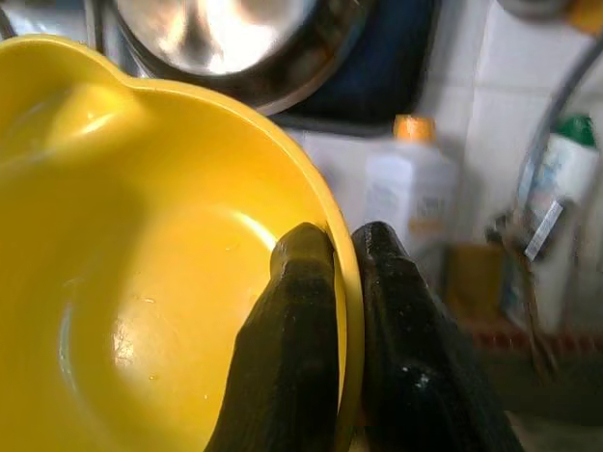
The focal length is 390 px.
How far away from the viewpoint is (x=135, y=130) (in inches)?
4.66

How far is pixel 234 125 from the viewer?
95 mm

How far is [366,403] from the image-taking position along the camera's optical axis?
0.065 meters

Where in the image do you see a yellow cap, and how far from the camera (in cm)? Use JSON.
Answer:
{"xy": [414, 129], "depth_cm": 38.6}

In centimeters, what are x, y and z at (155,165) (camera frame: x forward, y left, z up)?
(12.7, 4.8, 2.0)

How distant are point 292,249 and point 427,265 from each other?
0.352 meters

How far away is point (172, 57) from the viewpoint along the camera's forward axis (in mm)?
370

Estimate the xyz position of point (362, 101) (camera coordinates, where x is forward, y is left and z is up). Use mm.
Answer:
(402, -63, 130)

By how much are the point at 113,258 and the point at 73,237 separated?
0.60 inches

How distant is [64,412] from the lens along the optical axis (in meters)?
0.128

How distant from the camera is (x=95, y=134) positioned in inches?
4.77

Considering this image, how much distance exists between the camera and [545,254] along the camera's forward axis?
0.422 metres

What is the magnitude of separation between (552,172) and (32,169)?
471 mm

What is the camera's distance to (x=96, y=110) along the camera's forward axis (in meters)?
0.116

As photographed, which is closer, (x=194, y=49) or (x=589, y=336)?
(x=194, y=49)

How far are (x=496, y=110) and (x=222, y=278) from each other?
0.439 metres

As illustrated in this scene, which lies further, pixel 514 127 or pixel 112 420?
pixel 514 127

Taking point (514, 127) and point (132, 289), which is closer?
point (132, 289)
